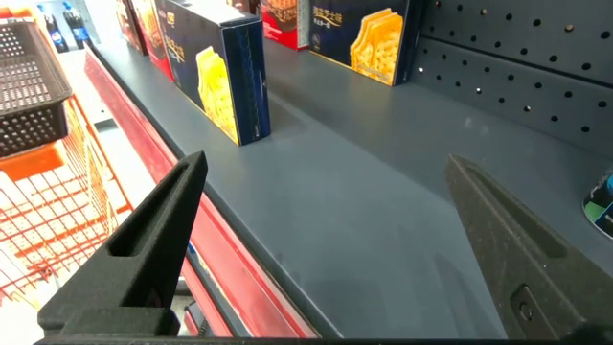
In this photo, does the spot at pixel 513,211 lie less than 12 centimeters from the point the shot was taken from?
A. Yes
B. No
A.
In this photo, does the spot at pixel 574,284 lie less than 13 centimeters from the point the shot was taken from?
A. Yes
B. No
A.
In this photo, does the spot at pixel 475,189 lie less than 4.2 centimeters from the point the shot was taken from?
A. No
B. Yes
A.
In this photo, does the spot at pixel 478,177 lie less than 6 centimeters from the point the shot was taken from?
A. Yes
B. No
B.
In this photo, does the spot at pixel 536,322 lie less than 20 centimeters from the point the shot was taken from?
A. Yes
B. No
A.
